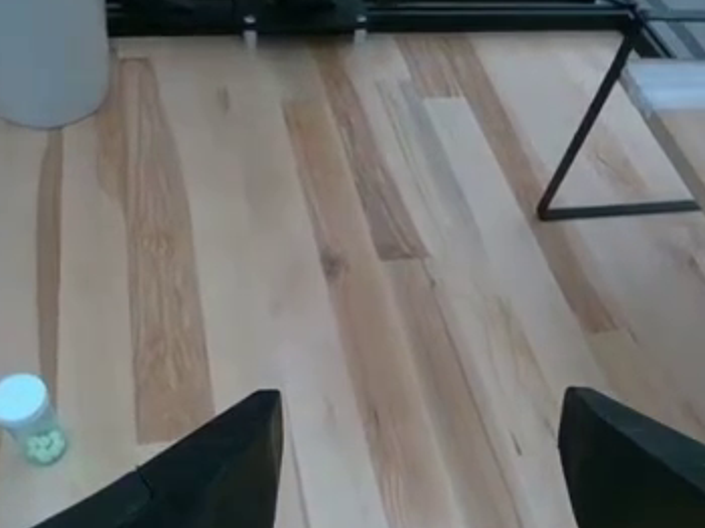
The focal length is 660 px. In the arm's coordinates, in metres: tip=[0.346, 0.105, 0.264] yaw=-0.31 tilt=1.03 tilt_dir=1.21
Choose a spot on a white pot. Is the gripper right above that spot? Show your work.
White pot: pixel (17, 11)
Spot straight below the gripper: below the image
Gap right in the image ≈ -0.226 m
Gap up in the image ≈ 0.358 m
Image right, in the arm's axes = (cos(yaw), sin(yaw)) = (cos(-0.31), sin(-0.31)) = (0.952, -0.305)
Image up, in the arm's axes = (-sin(yaw), cos(yaw)) = (0.305, 0.952)
Move = gap right · image right + gap up · image up = -0.226 · (0.952, -0.305) + 0.358 · (0.305, 0.952) = (-0.106, 0.410) m
New position = tip + move = (0.346, 0.105) + (-0.106, 0.410) = (0.240, 0.515) m
Length of the move = √((-0.106)² + 0.410²) = 0.423 m
Lined up (within 0.02 m)? 0.423 ≥ 0.02, so no
